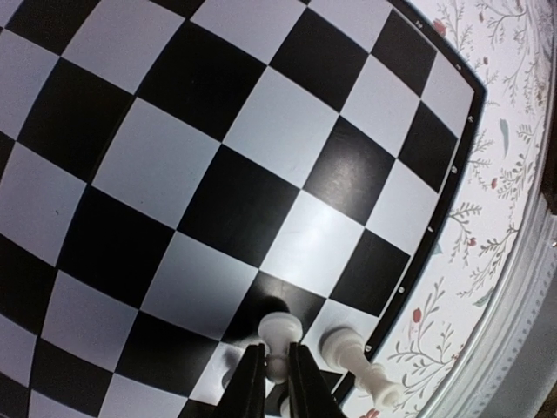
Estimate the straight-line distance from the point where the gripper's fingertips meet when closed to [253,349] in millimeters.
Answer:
14

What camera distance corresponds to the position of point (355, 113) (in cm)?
10.6

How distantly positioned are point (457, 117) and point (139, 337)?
6.65 inches

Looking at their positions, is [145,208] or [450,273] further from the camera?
[450,273]

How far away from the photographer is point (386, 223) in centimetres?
11.6

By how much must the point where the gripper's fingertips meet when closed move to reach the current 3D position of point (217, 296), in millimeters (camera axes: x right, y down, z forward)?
(-21, -20, 4)

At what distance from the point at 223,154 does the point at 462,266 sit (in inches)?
6.37

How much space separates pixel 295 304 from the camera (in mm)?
108

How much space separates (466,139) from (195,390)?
0.558ft

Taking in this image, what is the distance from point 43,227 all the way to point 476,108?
0.20 m

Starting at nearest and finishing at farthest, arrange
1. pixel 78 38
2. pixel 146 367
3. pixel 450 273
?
pixel 78 38
pixel 146 367
pixel 450 273

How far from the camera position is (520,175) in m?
0.18

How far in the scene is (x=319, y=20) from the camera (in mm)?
97

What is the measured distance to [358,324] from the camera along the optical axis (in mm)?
119

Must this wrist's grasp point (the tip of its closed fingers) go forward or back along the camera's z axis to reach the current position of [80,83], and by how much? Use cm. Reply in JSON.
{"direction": "back", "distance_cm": 1.8}

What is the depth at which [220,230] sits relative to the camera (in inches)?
3.77

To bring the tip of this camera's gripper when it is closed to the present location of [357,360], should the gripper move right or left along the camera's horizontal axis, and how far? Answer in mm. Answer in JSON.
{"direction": "right", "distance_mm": 30}

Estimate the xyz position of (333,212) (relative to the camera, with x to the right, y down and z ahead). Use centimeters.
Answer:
(2.1, 0.2, 10.8)

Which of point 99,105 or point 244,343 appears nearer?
point 99,105

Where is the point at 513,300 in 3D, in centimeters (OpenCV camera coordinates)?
(21.1, 8.5, 19.6)

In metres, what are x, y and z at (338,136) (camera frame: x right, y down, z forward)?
(0.023, -0.025, 0.105)

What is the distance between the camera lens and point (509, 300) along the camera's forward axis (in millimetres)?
193

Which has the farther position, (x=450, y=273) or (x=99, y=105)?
(x=450, y=273)

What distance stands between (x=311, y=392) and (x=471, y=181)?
157 mm

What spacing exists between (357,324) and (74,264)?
0.11m

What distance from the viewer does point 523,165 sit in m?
0.18

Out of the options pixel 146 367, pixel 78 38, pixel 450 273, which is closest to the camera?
pixel 78 38
